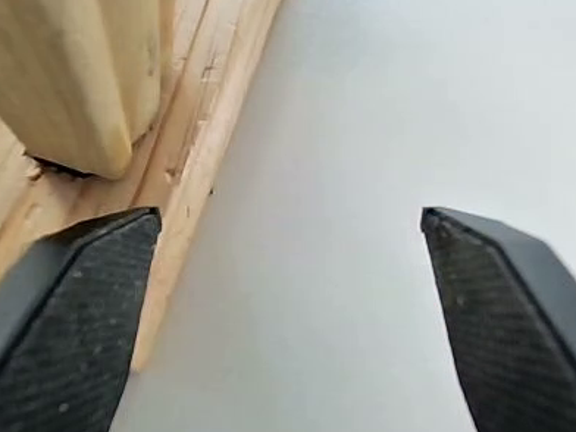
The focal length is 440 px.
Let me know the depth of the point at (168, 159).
0.119m

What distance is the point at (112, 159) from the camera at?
0.108m

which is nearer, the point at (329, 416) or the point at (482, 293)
the point at (482, 293)

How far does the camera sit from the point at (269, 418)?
0.110m

